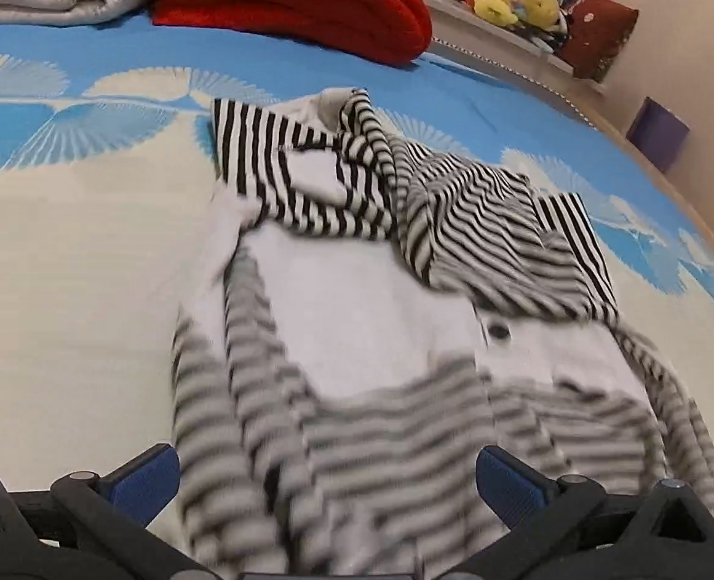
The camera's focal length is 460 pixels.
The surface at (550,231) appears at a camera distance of 19.7 inches.
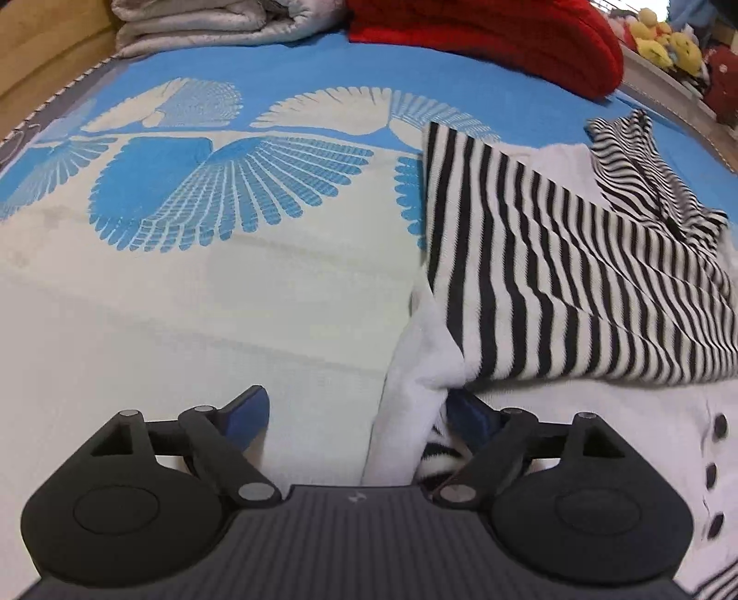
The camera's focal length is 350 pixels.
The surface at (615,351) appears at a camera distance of 6.4 inches.
